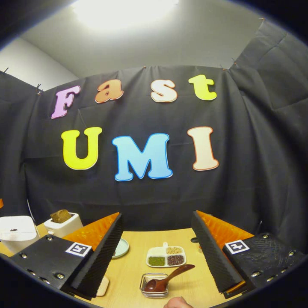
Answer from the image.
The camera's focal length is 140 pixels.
Can you estimate how far the surface at (194,140) is from the surface at (167,79)?
[a] 0.593m
[b] 0.289m
[c] 0.141m
=> [a]
Can you estimate how far the surface at (103,95) is from the surface at (124,99)?
[a] 0.186m
[b] 0.117m
[c] 0.046m
[d] 0.073m
=> [a]
Can you estimate how far the surface at (46,151) is from the surface at (122,98)?
[a] 0.099m
[b] 0.379m
[c] 0.743m
[d] 0.193m
=> [c]
Is the surface at (46,151) less than 0.6m away from where the picture was taken?
[a] No
[b] Yes
=> [a]
Guess how far the surface at (103,95) is from the lens.
[a] 1.490m
[b] 0.914m
[c] 2.428m
[d] 0.561m
=> [b]
Identify the one closer to the camera: the surface at (269,132) or the surface at (167,79).
[a] the surface at (269,132)
[b] the surface at (167,79)
=> [a]
